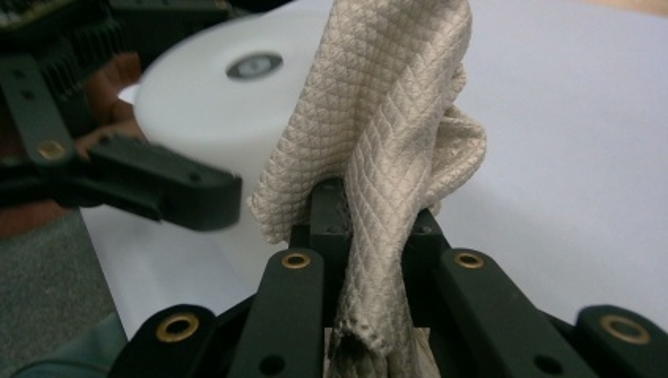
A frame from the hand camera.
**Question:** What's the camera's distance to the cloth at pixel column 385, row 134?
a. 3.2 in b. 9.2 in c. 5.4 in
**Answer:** a

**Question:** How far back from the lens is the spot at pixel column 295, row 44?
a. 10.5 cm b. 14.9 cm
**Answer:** a

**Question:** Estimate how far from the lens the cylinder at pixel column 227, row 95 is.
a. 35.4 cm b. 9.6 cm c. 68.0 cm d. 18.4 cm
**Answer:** b

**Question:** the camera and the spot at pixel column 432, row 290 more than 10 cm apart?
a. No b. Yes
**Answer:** a

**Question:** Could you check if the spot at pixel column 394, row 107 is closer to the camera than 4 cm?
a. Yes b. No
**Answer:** b

